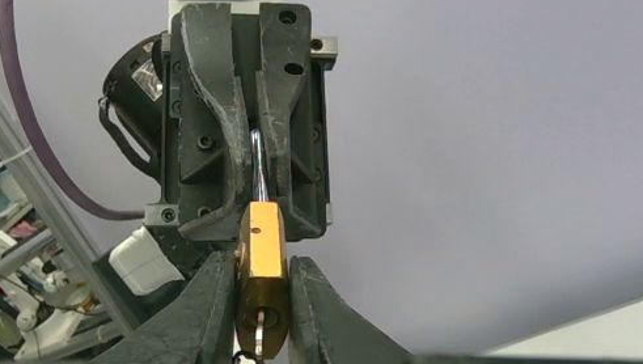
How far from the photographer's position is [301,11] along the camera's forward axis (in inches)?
9.49

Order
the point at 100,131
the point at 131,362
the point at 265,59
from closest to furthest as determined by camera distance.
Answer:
1. the point at 131,362
2. the point at 265,59
3. the point at 100,131

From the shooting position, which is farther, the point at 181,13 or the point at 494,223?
the point at 494,223

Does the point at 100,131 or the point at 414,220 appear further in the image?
the point at 414,220

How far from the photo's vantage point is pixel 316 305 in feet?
0.341

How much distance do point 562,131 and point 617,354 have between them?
28.6cm

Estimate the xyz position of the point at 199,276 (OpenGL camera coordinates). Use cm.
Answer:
(-2.6, -2.1, -12.1)

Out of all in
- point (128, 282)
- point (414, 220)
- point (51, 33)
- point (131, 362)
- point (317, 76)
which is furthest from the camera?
point (414, 220)

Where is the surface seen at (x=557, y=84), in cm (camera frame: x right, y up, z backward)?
(28.6, 11.8, -72.1)

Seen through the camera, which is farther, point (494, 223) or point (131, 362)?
point (494, 223)

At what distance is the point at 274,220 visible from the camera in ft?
0.452

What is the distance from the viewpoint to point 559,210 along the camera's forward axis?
0.786 m

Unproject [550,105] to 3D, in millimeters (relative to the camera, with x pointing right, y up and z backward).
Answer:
(282, 94, -731)

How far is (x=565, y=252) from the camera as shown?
811mm

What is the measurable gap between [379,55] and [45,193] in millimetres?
464

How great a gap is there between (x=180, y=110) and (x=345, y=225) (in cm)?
56.5

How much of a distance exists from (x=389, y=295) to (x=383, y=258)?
0.062 m

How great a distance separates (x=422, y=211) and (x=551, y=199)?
0.171m

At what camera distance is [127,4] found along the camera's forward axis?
0.663 meters

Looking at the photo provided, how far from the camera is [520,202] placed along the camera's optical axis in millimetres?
779

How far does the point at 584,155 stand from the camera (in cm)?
75.8

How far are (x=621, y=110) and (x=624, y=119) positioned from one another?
13 mm

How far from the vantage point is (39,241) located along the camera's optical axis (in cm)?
92.7
